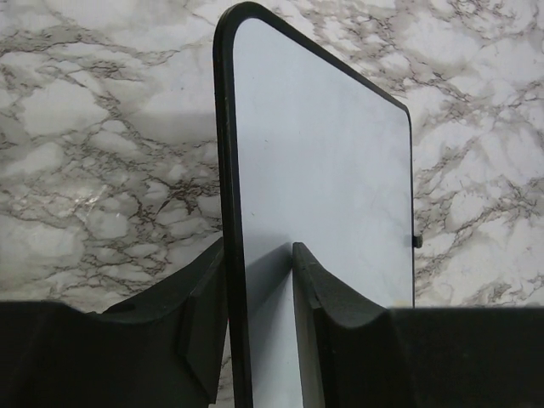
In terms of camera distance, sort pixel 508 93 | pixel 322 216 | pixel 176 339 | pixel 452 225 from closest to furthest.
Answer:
pixel 176 339 → pixel 322 216 → pixel 452 225 → pixel 508 93

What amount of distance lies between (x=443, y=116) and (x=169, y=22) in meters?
0.34

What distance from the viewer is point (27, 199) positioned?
0.25 meters

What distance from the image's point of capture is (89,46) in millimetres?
263

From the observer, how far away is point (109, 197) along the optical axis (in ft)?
0.89

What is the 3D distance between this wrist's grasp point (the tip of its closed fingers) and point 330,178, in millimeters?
62

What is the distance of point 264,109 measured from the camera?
0.438 ft

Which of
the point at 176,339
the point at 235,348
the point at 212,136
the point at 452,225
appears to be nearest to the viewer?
the point at 176,339

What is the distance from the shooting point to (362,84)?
22.8cm

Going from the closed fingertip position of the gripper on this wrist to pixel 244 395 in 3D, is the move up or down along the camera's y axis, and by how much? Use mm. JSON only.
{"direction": "down", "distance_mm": 53}

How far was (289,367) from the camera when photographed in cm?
15.4

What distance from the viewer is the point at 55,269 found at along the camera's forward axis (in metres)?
0.26

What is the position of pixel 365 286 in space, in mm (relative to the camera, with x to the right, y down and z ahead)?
(63, 55, 231)

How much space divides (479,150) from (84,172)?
474mm

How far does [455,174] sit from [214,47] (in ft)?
1.34

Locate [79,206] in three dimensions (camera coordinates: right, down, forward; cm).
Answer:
(-15.6, -0.1, 26.4)

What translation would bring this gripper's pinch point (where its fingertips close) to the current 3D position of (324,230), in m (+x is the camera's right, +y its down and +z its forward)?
(0.033, -0.007, 0.030)

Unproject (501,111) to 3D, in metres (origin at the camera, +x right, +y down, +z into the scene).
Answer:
(0.321, -0.136, 0.467)

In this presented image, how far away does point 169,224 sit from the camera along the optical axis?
0.29 m

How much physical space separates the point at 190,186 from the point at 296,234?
16.9cm

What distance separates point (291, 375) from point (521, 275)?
19.67 inches

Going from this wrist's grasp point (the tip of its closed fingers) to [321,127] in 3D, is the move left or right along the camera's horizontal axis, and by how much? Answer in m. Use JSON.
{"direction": "right", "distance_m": 0.031}

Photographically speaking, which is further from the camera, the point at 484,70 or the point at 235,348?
the point at 484,70

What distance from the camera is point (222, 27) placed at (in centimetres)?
11.5

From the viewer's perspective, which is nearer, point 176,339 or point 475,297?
point 176,339

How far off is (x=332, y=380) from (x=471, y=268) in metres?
0.48
